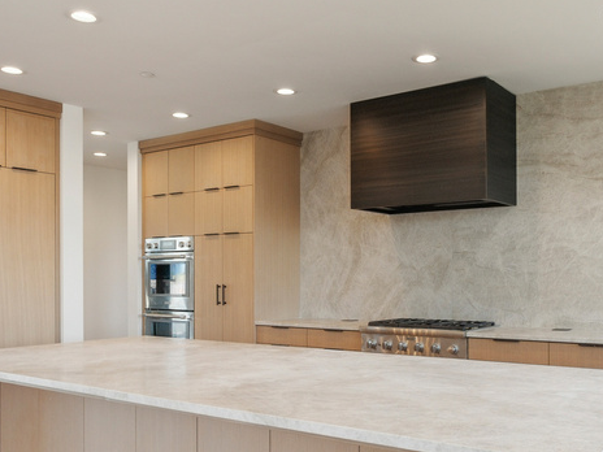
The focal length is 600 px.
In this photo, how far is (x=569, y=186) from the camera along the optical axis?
3.96m

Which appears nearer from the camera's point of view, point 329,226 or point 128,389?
point 128,389

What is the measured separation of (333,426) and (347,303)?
13.2 feet

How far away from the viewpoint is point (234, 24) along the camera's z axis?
10.5ft

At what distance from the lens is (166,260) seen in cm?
586

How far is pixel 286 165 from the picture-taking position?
18.3 feet

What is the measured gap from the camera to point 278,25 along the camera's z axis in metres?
3.19

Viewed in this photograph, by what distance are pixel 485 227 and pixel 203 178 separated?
2.62 meters

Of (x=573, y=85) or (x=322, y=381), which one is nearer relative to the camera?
(x=322, y=381)

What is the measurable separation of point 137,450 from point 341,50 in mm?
2347

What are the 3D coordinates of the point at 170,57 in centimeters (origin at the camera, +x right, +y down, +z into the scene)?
(-74, -98, 375)

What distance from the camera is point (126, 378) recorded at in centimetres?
192

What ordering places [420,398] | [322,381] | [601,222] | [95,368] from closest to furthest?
1. [420,398]
2. [322,381]
3. [95,368]
4. [601,222]

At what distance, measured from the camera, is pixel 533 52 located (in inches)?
134

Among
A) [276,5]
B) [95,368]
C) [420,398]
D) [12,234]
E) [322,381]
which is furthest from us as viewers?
[12,234]

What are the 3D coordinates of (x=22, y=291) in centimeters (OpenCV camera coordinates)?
(-195, 49, 452)

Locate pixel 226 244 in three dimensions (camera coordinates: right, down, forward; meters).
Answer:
(-0.63, 0.18, 5.41)

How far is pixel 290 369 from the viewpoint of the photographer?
2.05 meters

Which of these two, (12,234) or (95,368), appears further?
(12,234)

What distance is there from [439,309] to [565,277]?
1.03 meters

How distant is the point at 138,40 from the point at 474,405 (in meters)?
2.88

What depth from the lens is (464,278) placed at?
4.46 meters

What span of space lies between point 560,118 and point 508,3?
59.5 inches
